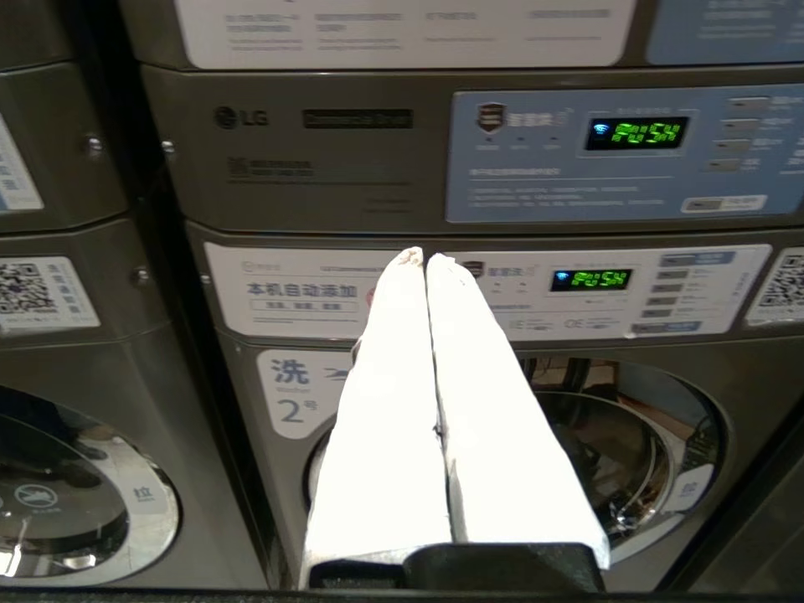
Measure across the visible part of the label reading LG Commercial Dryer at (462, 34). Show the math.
Real size ≈ 28.7 cm
Edges: (182, 34), (626, 34)
Size in the image = 626 − 182 = 444 px
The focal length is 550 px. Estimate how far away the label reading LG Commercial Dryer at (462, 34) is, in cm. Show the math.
Depth = focal length × real size / size in the image = 550 × 28.7 / 444 = 35.6 cm
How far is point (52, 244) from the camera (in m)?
0.478
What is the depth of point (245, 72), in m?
0.374
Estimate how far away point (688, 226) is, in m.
0.444
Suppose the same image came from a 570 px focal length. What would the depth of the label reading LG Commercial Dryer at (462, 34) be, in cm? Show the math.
Depth = focal length × real size / size in the image = 570 × 28.7 / 444 = 36.8 cm
